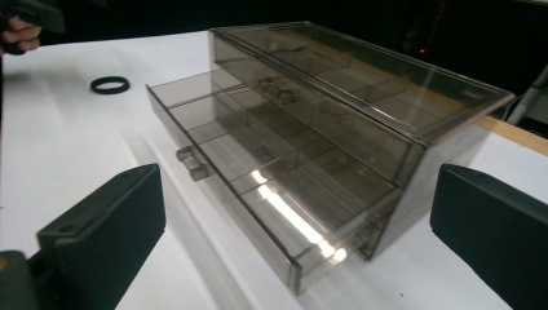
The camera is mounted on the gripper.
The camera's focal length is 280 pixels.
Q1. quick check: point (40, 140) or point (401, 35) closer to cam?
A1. Point (40, 140)

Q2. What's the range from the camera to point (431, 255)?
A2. Approximately 21.1 cm

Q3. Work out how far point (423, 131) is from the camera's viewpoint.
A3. Approximately 15.1 cm

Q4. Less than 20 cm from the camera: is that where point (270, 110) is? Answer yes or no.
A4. No

